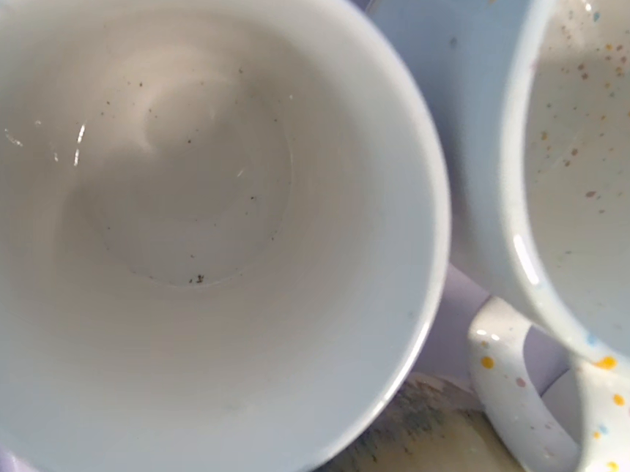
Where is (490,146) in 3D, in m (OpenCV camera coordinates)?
(0.024, -0.011, 0.074)

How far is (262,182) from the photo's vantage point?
15.0 centimetres

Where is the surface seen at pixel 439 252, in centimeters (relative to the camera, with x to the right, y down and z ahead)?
(1.9, 0.3, 8.2)

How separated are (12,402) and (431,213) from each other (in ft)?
0.251

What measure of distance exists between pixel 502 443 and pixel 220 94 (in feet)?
0.381

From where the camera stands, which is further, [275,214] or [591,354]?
[275,214]

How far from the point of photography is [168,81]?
0.439ft

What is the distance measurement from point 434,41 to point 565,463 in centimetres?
8.8

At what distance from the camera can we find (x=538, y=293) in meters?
0.078

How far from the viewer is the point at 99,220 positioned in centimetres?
14.0

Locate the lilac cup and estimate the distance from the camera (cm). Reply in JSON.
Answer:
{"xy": [164, 214], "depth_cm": 14.6}

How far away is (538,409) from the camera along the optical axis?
13.4cm

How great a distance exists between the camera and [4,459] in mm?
165

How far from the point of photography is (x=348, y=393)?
9.2cm

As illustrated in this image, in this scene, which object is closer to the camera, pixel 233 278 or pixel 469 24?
pixel 469 24

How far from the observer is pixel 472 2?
82 millimetres

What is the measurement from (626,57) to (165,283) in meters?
0.138
